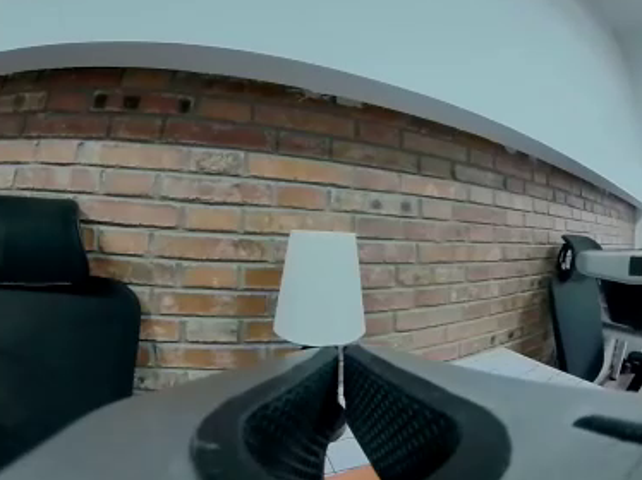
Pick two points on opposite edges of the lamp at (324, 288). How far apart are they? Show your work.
Actual span ≈ 13.1 cm
Edges: (280, 288), (361, 288)
Span in pixels = 361 - 280 = 81 px
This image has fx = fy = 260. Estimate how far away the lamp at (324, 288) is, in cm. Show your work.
Depth = focal length * actual span / span in pixels = 260 * 13.1 / 81 = 42.0 cm
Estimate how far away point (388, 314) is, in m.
0.63
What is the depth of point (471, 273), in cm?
72.3
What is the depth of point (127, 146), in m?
0.44
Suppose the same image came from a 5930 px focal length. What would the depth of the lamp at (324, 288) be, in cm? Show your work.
Depth = focal length * actual span / span in pixels = 5930 * 13.1 / 81 = 959.0 cm
